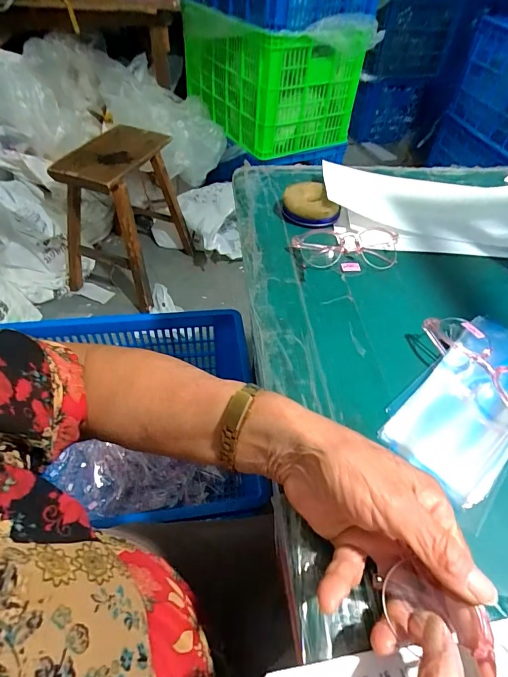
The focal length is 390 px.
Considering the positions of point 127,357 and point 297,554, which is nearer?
point 297,554

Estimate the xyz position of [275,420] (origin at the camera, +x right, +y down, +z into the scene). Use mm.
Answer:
(14, 51, 243)

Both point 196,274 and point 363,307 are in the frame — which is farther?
point 196,274

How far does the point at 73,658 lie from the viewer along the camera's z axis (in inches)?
7.81

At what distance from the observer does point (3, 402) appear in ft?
0.79

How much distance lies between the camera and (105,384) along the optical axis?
1.025ft

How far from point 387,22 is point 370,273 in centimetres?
220.9

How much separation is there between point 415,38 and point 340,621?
2762 millimetres

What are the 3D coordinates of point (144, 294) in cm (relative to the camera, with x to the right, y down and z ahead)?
(-39.0, -15.8, 138.5)

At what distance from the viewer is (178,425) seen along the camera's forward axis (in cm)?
28.3

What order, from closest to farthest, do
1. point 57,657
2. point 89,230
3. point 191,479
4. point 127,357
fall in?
point 57,657 → point 127,357 → point 191,479 → point 89,230

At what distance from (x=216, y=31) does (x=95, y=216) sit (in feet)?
2.46

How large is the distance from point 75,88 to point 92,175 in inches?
23.64

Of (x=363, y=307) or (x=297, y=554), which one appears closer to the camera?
(x=297, y=554)

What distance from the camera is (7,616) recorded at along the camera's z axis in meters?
0.19

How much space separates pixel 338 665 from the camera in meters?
0.20

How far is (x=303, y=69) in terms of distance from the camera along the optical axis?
1.30 metres

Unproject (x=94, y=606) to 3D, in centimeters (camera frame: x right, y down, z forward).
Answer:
(-9.3, 15.6, 22.6)

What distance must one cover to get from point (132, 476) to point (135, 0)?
4.199ft

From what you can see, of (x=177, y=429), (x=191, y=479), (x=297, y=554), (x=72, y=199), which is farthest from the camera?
(x=72, y=199)

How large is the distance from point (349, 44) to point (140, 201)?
964 mm

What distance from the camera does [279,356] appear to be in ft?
1.16

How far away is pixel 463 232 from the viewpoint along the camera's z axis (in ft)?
1.57
